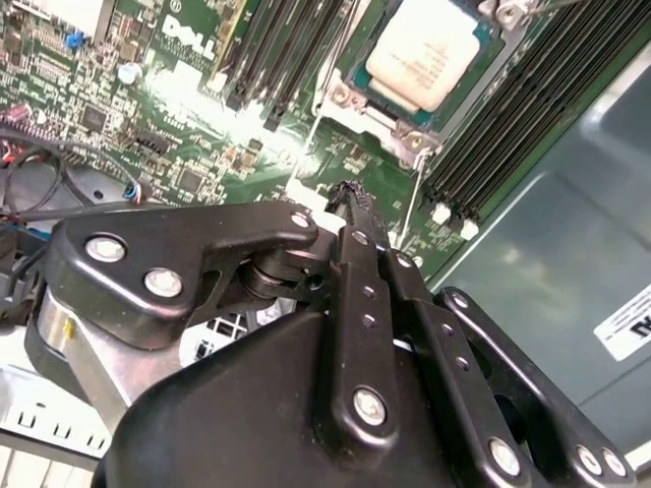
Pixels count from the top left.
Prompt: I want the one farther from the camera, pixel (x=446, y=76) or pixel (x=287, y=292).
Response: Pixel (x=446, y=76)

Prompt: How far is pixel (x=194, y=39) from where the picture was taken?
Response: Around 19.5 centimeters

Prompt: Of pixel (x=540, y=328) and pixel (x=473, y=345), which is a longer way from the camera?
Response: Pixel (x=540, y=328)

